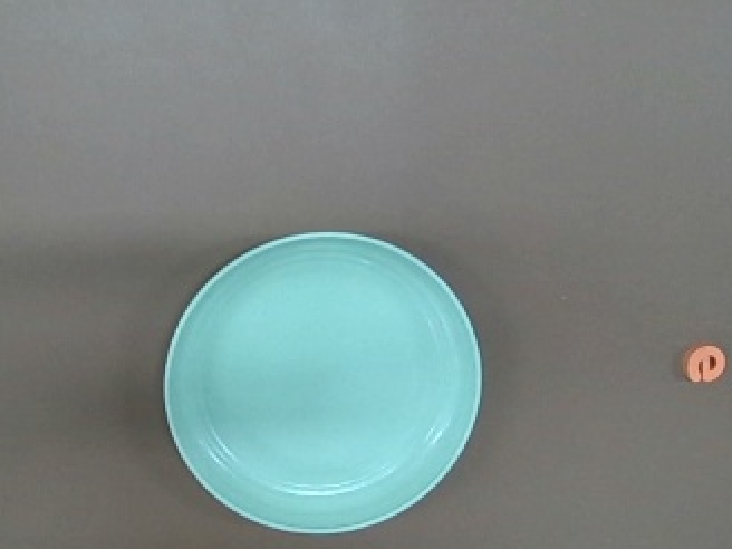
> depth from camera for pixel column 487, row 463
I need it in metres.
0.596 metres
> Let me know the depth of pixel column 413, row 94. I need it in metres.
0.537 metres
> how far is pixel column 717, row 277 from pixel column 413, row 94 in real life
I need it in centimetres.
23.6 centimetres
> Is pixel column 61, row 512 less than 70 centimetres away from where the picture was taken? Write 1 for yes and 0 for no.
1
